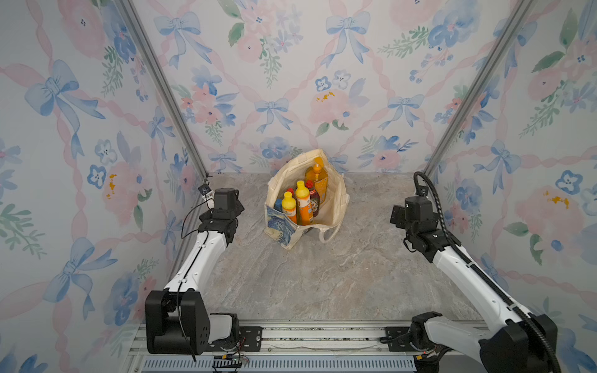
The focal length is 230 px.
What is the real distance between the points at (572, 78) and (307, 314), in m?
1.003
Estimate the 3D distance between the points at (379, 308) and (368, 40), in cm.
93.7
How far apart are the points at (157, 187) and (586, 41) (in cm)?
131.4
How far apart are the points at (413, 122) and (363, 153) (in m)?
0.255
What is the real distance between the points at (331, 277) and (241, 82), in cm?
83.9
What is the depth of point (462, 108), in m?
0.957
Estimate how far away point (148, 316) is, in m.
0.412
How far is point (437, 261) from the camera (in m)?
0.548
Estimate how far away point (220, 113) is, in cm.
100.6
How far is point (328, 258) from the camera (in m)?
0.941
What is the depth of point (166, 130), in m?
0.935
